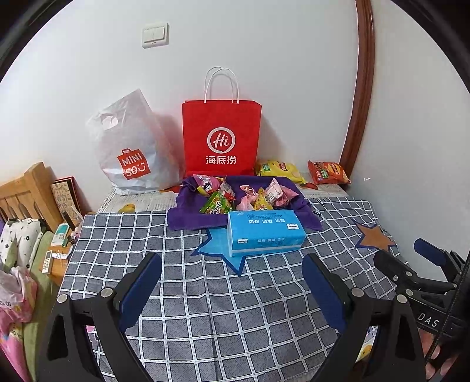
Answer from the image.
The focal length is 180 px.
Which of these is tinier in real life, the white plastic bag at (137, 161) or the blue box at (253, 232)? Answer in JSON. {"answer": "blue box"}
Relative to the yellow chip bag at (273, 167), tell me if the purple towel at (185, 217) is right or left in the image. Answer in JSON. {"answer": "left"}
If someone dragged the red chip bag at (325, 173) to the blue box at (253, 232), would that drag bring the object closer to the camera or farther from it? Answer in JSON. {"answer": "closer"}
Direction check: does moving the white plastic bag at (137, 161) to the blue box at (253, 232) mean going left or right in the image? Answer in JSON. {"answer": "right"}
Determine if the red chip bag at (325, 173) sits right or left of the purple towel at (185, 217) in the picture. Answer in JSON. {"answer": "right"}
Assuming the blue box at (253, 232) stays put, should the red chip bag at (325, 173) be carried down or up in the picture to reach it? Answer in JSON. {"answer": "down"}
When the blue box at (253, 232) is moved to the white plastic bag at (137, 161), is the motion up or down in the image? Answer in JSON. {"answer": "up"}
